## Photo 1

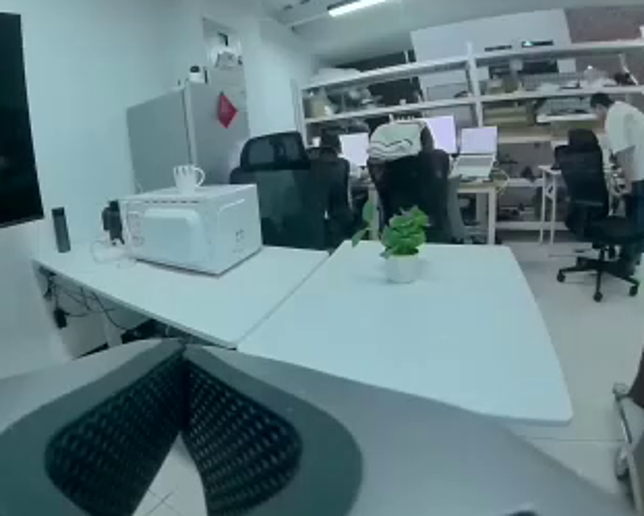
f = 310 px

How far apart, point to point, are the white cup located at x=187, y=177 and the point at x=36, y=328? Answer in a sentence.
They're about 113cm apart.
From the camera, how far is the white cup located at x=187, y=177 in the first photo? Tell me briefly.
Depth: 93cm.
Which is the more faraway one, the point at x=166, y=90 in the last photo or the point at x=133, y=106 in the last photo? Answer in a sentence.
The point at x=166, y=90 in the last photo is further.
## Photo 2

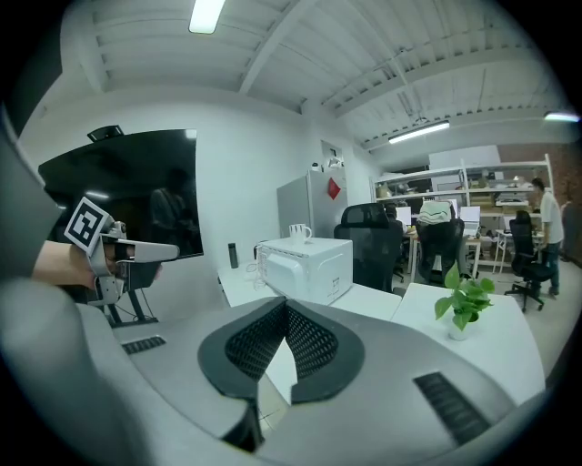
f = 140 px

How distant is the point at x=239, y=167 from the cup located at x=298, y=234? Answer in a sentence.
I get 105cm.
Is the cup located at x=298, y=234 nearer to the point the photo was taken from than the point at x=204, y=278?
Yes
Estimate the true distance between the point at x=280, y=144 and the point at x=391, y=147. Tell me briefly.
Approximately 314cm.
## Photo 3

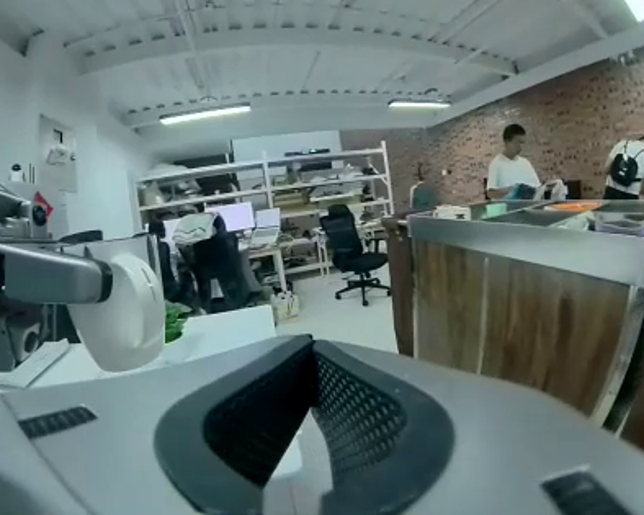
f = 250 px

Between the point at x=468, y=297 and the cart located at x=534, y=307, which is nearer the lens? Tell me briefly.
Looks like the cart located at x=534, y=307.
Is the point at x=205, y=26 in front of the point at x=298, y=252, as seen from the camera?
Yes
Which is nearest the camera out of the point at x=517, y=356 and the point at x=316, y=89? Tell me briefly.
The point at x=517, y=356, I think.
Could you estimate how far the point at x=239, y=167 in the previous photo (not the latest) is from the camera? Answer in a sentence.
I'd estimate 125cm.
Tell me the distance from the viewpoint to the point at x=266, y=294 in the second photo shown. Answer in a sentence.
That's 68cm.
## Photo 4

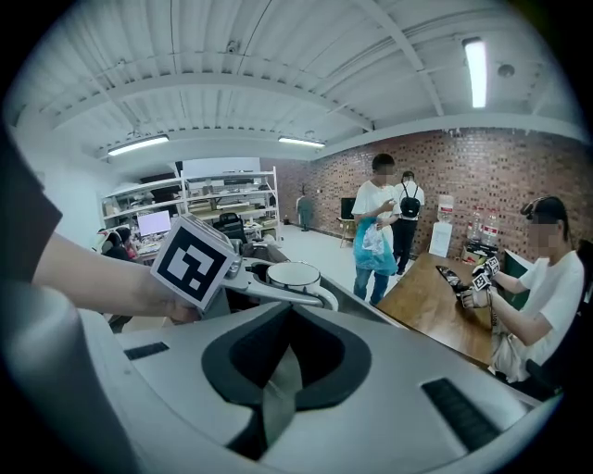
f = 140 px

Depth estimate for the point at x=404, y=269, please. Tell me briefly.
Somewhere near 197cm.
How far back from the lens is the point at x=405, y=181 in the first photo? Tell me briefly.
Roughly 201cm.
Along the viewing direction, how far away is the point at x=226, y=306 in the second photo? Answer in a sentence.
It's about 119cm away.
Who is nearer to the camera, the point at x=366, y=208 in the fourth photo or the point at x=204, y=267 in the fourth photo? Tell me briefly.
Should be the point at x=204, y=267 in the fourth photo.
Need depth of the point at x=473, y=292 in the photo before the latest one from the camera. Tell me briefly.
Close to 63cm.
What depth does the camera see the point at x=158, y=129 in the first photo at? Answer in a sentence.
The point at x=158, y=129 in the first photo sits about 136cm away.
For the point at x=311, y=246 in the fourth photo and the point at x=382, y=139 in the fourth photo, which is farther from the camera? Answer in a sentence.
That would be the point at x=311, y=246 in the fourth photo.
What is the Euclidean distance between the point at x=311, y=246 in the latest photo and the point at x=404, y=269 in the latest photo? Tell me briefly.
Looks like 213cm.
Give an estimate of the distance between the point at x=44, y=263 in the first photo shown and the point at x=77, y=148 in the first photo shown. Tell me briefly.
Close to 66cm.
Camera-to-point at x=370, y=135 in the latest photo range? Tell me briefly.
Around 244cm.
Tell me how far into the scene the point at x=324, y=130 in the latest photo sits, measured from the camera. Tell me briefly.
Somewhere near 286cm.
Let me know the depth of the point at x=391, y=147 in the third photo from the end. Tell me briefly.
Looks like 263cm.
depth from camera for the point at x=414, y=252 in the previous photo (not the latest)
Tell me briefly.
Estimated at 90cm.
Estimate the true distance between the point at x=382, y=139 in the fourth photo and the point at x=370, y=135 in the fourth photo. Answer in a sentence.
That's roughly 31cm.
